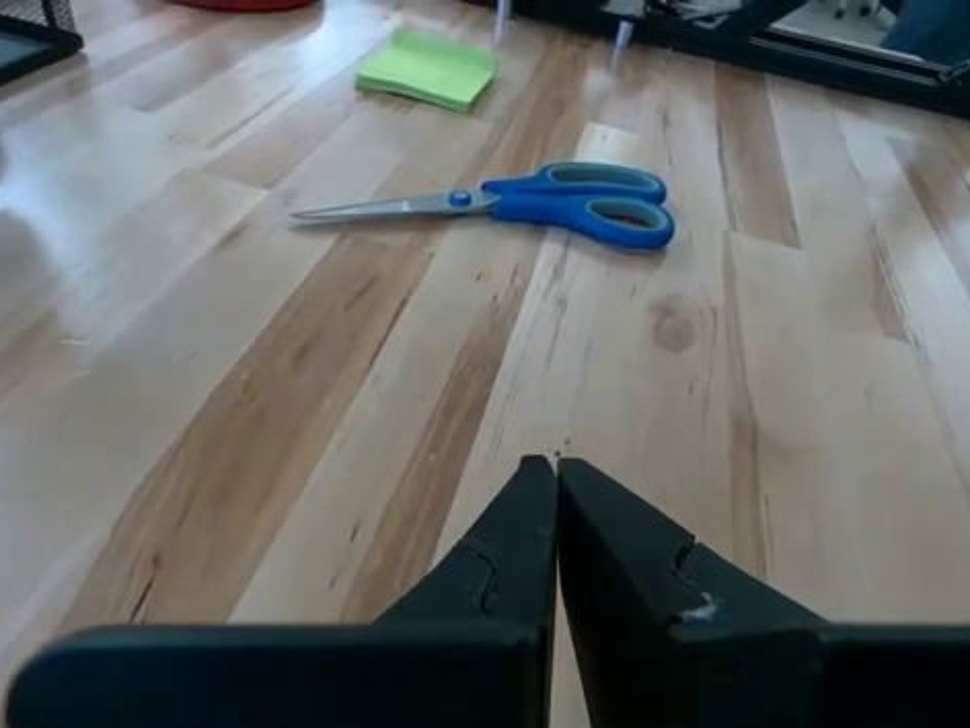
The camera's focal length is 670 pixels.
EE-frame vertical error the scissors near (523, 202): 0.9 inches up
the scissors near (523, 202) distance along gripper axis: 9.5 inches
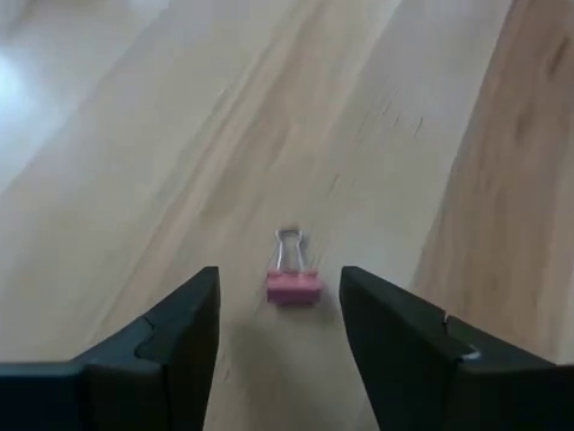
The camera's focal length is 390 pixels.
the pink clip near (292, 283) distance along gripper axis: 0.3 inches
